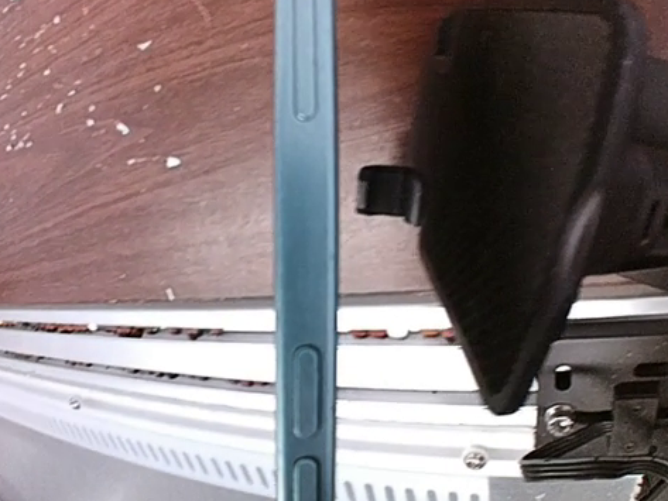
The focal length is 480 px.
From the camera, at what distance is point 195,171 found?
196mm

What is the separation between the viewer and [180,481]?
294mm

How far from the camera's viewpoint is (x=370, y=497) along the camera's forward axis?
0.749 feet

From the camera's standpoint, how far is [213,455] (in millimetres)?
264

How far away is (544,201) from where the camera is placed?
0.065 metres

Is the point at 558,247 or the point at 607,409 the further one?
the point at 607,409

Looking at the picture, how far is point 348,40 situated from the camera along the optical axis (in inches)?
6.02

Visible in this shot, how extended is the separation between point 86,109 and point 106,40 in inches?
1.45

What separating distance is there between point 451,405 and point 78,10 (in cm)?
24.7

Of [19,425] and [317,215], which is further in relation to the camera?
[19,425]

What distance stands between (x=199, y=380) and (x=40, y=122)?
0.555 ft

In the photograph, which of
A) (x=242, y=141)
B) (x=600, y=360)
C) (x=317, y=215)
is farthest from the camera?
(x=242, y=141)

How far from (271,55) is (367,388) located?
0.143m

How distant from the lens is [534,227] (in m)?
0.067

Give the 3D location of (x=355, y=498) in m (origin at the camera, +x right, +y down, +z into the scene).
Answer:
(0.013, 0.132, 0.233)

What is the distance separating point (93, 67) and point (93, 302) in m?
0.137

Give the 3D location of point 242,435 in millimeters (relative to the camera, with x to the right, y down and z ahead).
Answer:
(-49, 101, 245)

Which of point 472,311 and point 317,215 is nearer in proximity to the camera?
point 317,215

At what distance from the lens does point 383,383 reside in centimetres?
20.1

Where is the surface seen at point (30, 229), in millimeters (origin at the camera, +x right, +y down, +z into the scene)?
(-188, -15, 257)

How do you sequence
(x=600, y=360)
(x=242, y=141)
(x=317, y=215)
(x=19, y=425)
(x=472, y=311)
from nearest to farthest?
(x=317, y=215)
(x=472, y=311)
(x=600, y=360)
(x=242, y=141)
(x=19, y=425)

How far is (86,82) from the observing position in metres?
0.198
